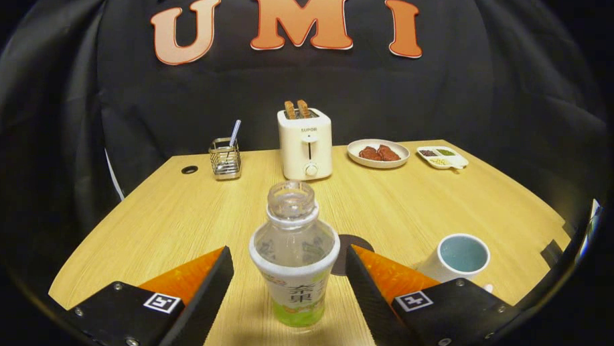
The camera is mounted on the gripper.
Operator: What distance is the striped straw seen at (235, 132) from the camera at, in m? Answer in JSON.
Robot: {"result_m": 0.57}
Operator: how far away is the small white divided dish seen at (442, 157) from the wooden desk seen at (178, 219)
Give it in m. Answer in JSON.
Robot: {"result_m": 0.74}
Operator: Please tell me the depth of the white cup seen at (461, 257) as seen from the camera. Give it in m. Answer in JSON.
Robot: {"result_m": 0.22}
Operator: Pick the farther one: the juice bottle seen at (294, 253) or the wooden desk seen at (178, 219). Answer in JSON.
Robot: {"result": "wooden desk"}
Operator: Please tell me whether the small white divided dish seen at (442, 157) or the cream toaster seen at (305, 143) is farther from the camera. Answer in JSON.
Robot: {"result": "small white divided dish"}
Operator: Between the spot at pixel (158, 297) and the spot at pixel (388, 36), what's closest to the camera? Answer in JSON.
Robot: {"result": "spot at pixel (158, 297)"}
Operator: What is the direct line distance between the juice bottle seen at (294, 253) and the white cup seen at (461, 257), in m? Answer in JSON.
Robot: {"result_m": 0.24}
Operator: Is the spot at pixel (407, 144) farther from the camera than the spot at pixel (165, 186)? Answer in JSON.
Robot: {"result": true}
